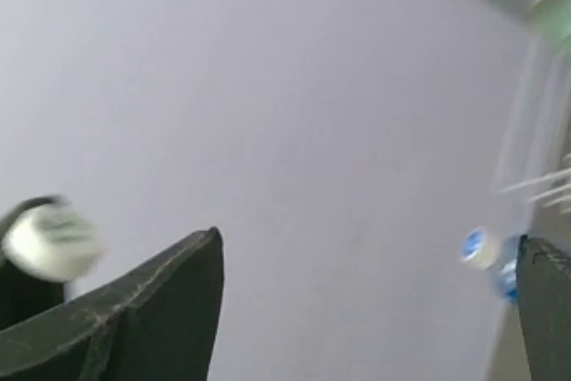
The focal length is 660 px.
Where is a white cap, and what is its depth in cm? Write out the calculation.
Location: (50, 243)
Endpoints: (21, 217), (86, 271)
Size in the image = √((86 − 21)² + (271 − 217)²) = 85 px
Actual size ≈ 3.1 cm
Distance from the camera = focal length × actual size ÷ size in the image = 660 × 3.1 ÷ 85 = 24.1 cm
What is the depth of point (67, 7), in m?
0.766
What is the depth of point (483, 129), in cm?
97.4
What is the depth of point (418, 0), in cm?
96.0
